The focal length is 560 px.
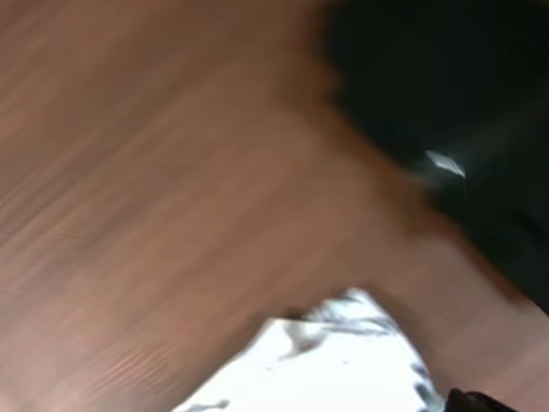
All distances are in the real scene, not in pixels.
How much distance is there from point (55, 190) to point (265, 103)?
15.2cm

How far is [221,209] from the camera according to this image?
0.356 meters

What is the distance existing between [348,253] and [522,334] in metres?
0.108

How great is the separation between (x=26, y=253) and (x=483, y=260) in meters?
0.290

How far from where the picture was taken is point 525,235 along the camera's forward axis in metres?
0.325

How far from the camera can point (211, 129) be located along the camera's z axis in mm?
359

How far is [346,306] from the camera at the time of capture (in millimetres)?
338

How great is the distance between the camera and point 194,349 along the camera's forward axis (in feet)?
1.152

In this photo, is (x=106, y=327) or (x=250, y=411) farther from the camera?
(x=106, y=327)

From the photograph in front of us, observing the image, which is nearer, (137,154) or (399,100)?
(399,100)

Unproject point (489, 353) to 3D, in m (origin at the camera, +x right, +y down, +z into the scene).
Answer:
(0.124, 0.086, 0.346)

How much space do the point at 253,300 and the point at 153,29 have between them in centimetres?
19.0

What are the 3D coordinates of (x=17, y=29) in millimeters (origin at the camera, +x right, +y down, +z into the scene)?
(-180, -125, 368)

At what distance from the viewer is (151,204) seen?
35.7cm

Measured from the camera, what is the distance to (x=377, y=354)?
324 mm

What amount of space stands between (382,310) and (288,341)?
60 mm

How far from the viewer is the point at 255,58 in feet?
1.185

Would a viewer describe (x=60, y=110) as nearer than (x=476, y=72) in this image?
No

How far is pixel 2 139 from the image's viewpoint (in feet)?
1.192

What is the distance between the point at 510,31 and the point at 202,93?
0.587 ft

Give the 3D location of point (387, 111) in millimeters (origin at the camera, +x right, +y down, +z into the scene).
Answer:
(63, -54, 332)
